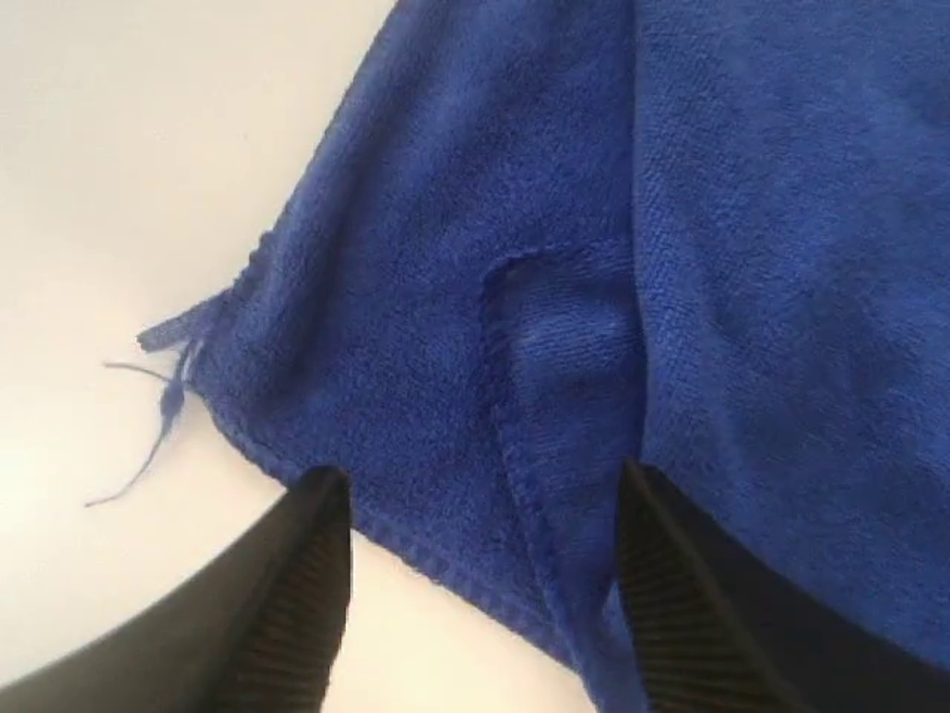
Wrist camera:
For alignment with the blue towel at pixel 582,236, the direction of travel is right.
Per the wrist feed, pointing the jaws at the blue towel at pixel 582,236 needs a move up.
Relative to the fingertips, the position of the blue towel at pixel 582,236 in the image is higher.
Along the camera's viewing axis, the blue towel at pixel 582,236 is 16 cm out.
